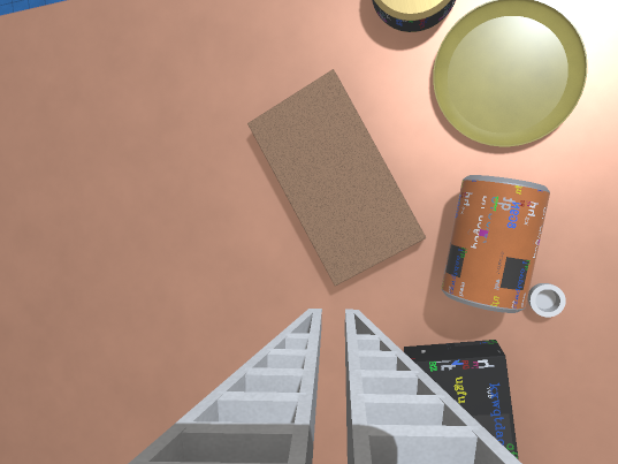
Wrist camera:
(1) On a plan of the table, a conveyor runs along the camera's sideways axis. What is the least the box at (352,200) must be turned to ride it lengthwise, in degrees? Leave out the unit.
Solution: 61
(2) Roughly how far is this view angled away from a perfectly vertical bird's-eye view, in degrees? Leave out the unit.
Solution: 15
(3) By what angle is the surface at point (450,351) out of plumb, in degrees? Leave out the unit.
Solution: 0
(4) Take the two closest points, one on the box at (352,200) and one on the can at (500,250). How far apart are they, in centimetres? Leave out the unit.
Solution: 2.3
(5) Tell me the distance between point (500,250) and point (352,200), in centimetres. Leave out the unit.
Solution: 14.5
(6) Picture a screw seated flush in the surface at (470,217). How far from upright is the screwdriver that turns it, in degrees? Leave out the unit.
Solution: 48
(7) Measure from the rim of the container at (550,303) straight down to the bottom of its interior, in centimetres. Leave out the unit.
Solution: 1.1
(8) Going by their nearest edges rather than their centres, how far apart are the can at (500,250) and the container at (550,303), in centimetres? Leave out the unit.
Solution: 1.5
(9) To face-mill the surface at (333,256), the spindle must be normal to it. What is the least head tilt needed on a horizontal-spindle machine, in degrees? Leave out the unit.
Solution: 90
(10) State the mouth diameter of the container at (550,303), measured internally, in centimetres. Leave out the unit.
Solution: 2.2
